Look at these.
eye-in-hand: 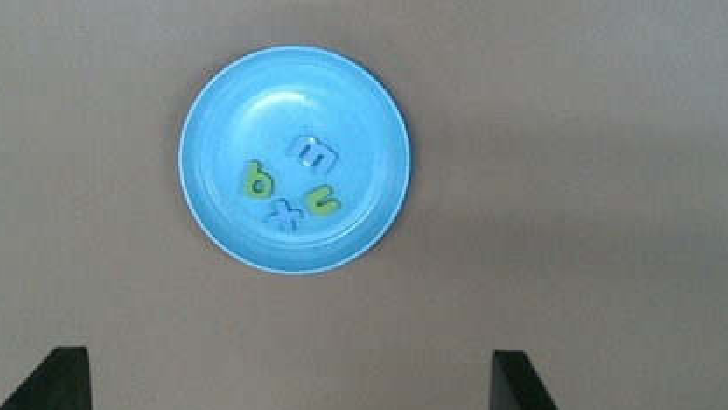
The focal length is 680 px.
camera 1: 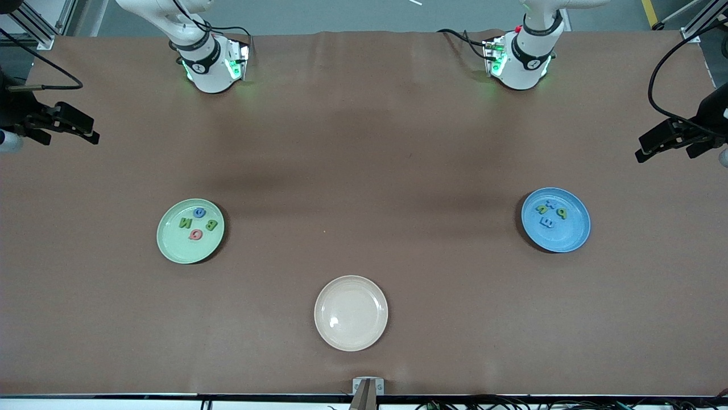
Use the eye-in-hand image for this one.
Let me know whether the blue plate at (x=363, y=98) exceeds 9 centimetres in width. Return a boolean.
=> True
